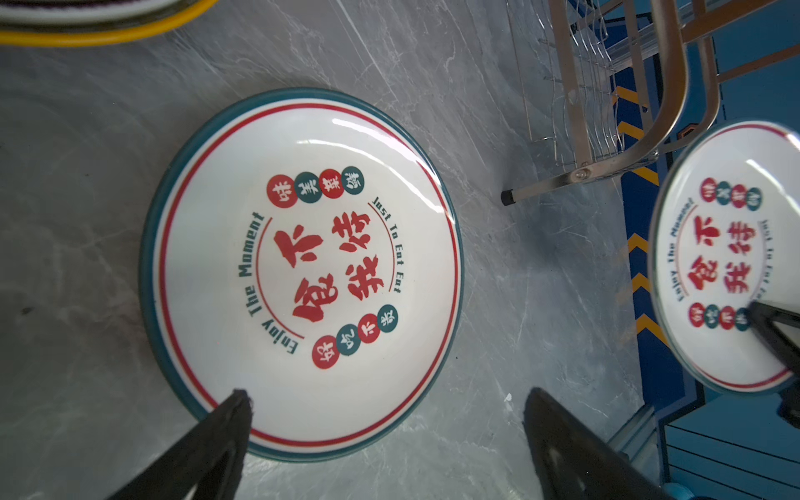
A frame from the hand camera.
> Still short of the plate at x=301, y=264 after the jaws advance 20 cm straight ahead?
no
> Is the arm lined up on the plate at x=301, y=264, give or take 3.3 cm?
no
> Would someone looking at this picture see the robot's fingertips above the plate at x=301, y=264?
no
